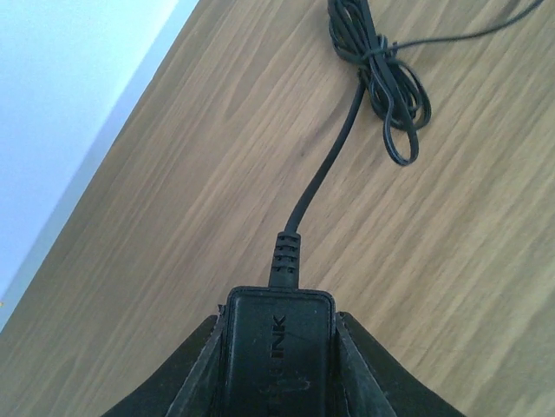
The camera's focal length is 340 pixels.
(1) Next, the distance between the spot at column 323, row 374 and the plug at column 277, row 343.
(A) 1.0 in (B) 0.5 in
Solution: (B)
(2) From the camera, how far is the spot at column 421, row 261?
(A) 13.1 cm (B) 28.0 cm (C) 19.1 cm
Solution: (A)
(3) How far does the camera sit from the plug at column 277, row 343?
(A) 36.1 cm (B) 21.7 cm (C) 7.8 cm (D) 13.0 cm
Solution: (C)
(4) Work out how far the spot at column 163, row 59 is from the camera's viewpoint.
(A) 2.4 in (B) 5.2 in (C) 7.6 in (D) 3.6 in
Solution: (C)
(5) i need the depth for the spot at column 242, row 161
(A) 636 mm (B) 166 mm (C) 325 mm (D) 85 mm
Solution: (B)
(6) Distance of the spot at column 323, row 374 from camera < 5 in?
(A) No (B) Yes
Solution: (B)
